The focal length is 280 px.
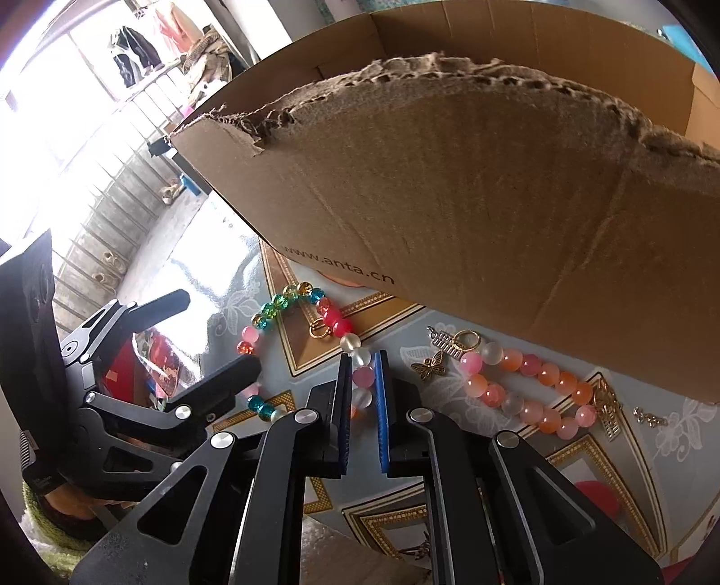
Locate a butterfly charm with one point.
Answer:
[429, 366]

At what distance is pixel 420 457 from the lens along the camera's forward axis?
0.224 ft

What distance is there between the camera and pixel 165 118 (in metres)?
1.55

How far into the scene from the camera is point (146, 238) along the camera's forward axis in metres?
1.63

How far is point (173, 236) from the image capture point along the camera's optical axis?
4.576 ft

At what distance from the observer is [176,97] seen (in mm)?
1535

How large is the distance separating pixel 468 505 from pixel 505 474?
0.01 meters

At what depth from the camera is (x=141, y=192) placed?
155.1cm

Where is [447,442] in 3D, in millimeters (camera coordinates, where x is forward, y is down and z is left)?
(68, 42, -23)

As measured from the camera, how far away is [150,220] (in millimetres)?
1688

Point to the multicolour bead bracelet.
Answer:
(287, 311)

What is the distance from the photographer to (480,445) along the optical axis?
0.07m

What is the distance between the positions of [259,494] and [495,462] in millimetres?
61

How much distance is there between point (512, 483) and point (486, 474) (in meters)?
0.01

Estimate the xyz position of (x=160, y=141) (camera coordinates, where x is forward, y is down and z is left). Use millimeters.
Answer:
(1174, -984, 1325)
